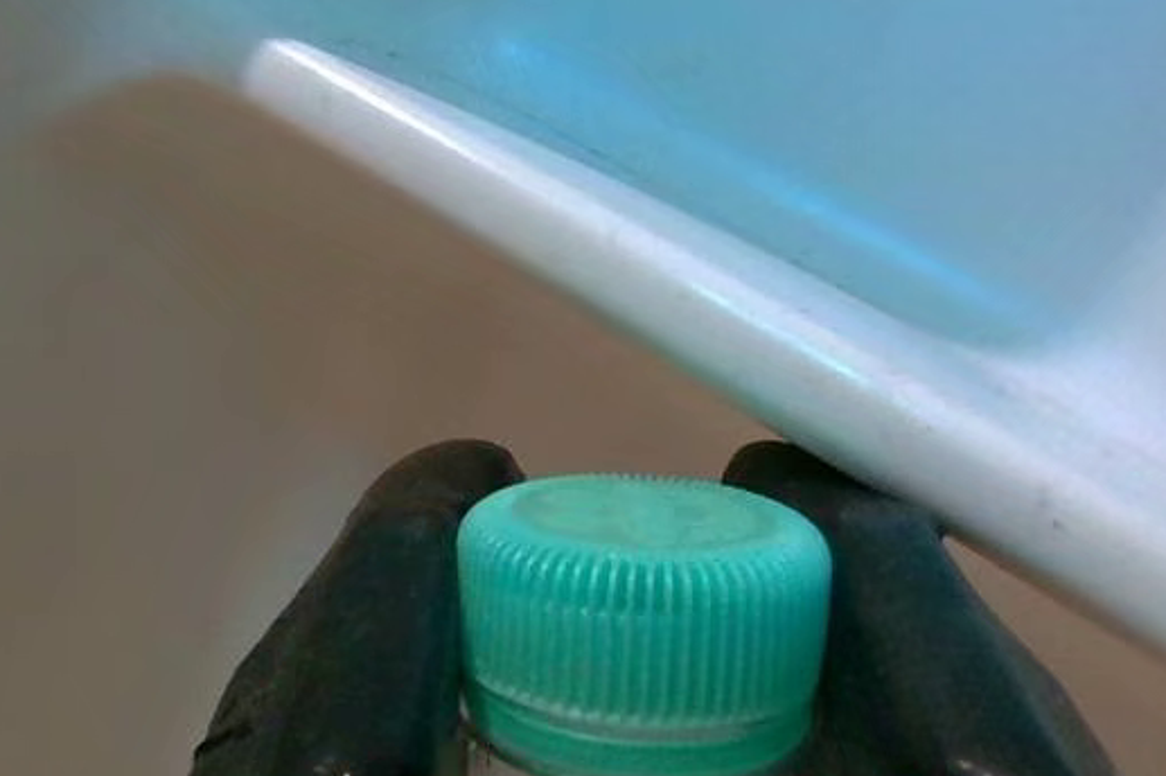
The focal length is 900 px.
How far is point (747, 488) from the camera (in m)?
0.08
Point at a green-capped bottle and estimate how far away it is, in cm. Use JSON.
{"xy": [641, 621], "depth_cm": 6.2}
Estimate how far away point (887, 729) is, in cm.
5.9
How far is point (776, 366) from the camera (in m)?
0.07
